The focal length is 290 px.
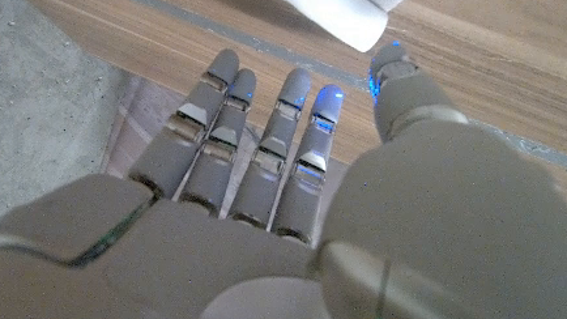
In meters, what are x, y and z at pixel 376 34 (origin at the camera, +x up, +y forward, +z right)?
(0.060, 0.154, 0.047)

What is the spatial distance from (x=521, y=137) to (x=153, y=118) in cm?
47.7

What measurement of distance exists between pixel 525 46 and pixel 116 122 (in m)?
0.54

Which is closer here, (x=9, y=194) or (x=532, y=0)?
(x=532, y=0)

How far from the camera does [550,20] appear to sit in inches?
5.22

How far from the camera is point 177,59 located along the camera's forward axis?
0.34 metres

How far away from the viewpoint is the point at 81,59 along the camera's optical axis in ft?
1.56

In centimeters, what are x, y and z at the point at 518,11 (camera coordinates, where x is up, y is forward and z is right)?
(5.9, 13.4, 10.0)

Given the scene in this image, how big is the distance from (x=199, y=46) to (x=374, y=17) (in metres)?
0.19

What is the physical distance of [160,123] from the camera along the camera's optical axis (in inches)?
18.96

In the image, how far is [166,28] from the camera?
275 mm

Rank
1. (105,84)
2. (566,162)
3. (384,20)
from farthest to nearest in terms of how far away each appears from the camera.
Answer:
1. (105,84)
2. (566,162)
3. (384,20)

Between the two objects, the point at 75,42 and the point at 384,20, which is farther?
the point at 75,42

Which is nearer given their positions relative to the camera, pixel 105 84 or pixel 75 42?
pixel 75 42

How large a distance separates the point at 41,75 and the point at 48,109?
0.193 ft

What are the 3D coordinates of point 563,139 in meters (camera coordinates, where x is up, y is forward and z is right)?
(0.012, 0.207, 0.183)

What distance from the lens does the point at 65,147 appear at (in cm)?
51.6

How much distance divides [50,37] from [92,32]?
0.327 ft

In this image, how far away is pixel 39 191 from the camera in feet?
1.62

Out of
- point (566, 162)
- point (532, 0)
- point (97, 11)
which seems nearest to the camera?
point (532, 0)

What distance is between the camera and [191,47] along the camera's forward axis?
294mm

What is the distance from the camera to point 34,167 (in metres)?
0.47

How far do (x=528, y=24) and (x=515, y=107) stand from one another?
72 mm
